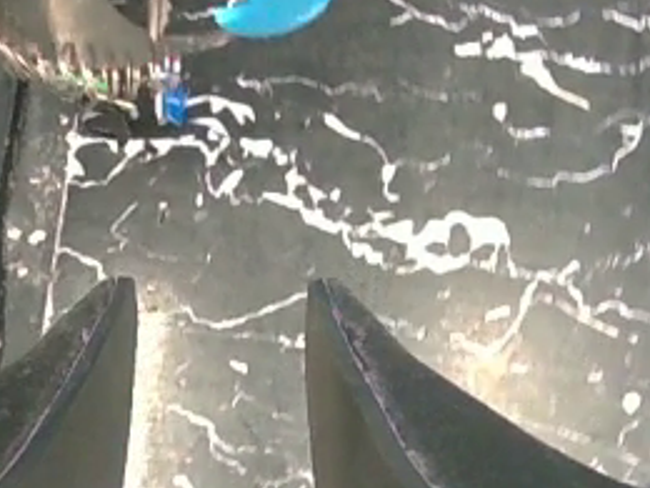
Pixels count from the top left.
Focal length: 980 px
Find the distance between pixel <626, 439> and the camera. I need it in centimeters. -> The depth is 42.7 centimeters.
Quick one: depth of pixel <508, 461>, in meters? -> Maybe 0.083 meters.
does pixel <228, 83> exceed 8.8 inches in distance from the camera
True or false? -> True
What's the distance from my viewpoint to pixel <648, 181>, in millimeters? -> I'd estimate 445 millimeters.
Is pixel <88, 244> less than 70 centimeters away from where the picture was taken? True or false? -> True
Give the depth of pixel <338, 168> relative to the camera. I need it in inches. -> Its depth is about 17.7 inches.
